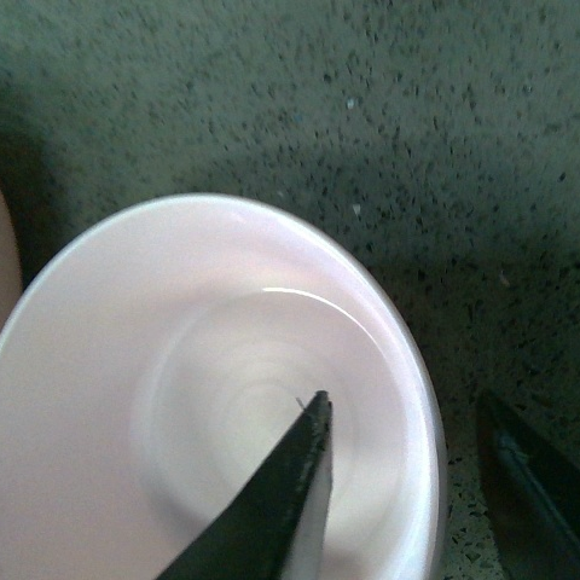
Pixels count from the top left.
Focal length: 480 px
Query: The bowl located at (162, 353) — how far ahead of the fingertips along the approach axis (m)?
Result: 0.040
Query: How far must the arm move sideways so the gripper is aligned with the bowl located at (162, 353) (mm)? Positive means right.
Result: -68
